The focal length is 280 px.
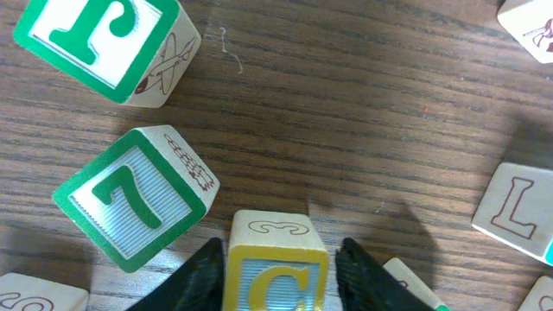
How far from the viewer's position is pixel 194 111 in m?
0.102

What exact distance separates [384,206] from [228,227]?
6.3 cm

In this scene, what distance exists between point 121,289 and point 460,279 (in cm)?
14.1

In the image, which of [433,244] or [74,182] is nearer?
[74,182]

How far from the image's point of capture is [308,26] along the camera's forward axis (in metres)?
0.101

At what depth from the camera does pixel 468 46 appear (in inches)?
4.25

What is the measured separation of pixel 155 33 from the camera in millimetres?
69

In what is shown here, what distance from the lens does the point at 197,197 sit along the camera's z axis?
0.075 metres

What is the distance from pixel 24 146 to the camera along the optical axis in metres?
0.097

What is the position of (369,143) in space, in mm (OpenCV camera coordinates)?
(35, -5, 109)

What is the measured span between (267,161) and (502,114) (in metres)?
0.097

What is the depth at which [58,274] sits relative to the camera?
10.4cm

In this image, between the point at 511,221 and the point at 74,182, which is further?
the point at 511,221

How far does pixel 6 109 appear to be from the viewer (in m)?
0.095

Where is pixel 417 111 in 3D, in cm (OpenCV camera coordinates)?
(5.4, -1.8, 11.0)

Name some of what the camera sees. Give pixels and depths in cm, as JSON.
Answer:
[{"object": "green-lettered block", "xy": [103, 39], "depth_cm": 6.8}]

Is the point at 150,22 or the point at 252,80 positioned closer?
the point at 150,22
